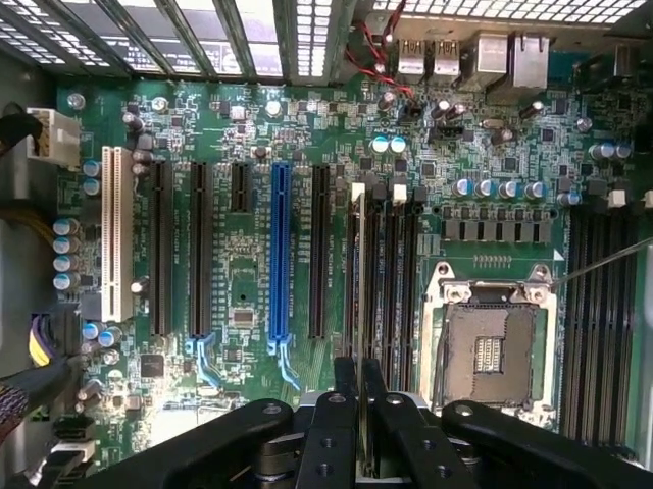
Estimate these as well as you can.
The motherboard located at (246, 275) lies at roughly 21.3 centimetres from the camera.
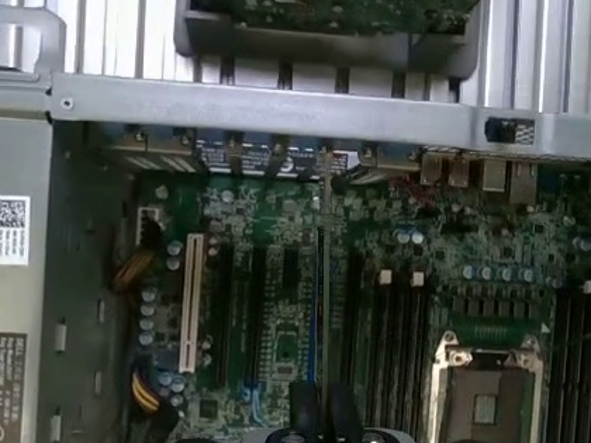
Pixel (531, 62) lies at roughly 39.8 centimetres from the camera.
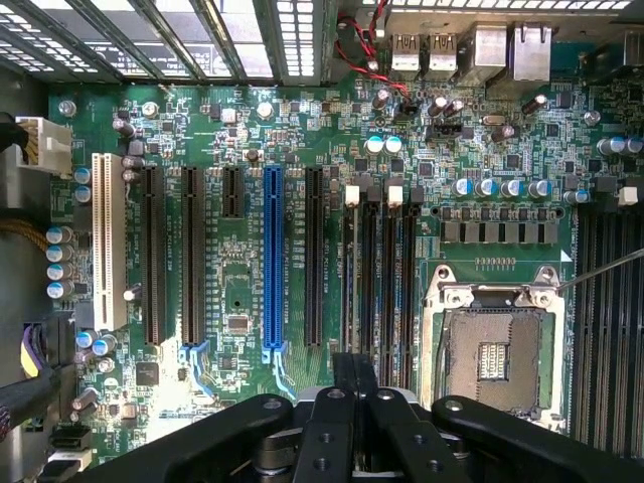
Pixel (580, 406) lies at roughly 21.0 centimetres from the camera.
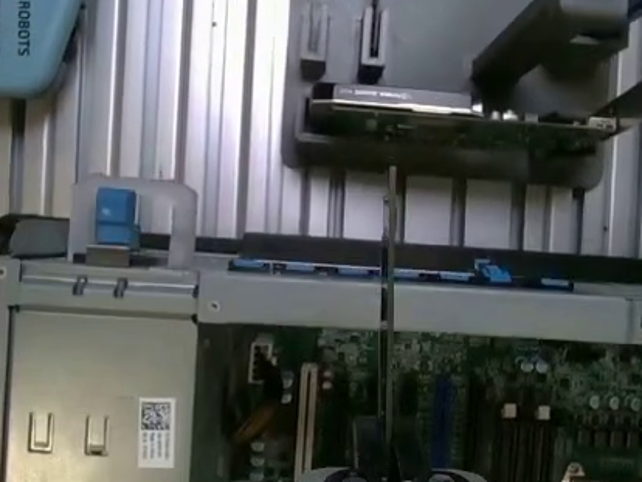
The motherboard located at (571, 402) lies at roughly 37.3 centimetres from the camera.
